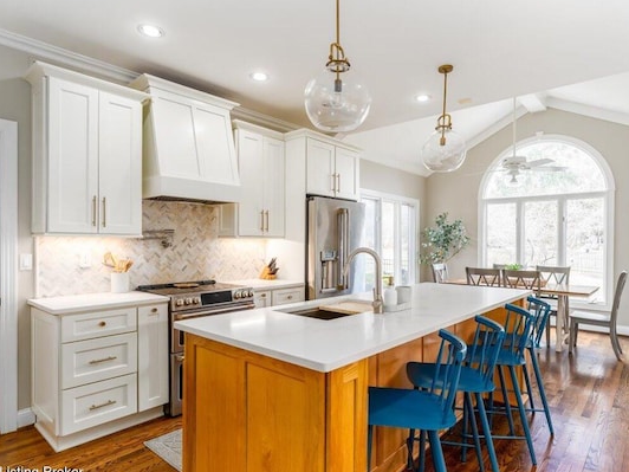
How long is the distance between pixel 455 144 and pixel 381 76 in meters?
0.91

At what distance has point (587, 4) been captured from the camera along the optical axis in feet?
7.49

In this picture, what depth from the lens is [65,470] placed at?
233 centimetres

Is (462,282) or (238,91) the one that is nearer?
(238,91)

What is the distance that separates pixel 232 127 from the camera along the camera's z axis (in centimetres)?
391

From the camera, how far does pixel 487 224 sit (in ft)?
23.3

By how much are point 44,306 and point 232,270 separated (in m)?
1.83

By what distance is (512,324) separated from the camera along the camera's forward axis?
3088 mm

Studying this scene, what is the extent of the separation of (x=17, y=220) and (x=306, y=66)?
8.02 feet

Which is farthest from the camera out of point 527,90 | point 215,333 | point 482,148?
point 482,148

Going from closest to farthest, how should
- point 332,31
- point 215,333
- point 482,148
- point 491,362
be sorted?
1. point 215,333
2. point 491,362
3. point 332,31
4. point 482,148

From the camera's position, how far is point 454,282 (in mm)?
5733

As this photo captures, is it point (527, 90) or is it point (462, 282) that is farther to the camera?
point (462, 282)

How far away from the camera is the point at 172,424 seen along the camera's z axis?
2.95 meters

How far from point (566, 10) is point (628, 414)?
302cm

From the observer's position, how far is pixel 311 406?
1.36 m

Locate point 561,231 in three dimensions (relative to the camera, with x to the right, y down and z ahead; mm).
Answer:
(4058, -77, 6286)

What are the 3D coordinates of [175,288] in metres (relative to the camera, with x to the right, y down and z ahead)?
(-1.21, 0.46, 3.46)

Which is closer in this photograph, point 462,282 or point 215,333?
point 215,333

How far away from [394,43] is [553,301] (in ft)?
13.7

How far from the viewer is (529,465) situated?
7.58ft

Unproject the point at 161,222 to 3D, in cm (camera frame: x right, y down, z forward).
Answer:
(-140, -12, 364)

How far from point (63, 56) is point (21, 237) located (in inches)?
54.7
